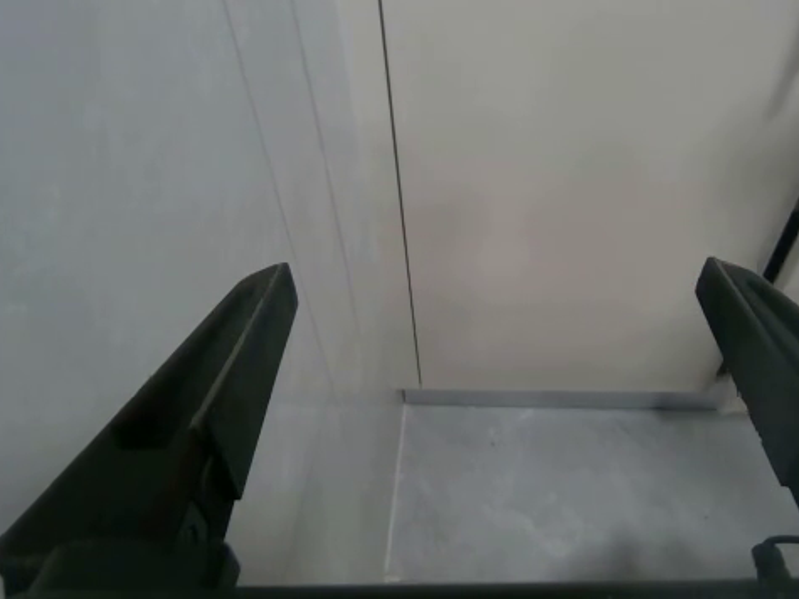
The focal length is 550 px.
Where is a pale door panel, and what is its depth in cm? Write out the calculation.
Location: (597, 194)
Opposite edges: (404, 191), (798, 191)
Apparent span = 798 - 404 = 394 px
True span ≈ 38.1 cm
Distance from the camera = focal length × true span / apparent span = 550 × 38.1 / 394 = 53.2 cm
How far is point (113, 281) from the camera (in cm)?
16.1
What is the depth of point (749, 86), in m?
0.456
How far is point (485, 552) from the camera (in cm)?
71.1
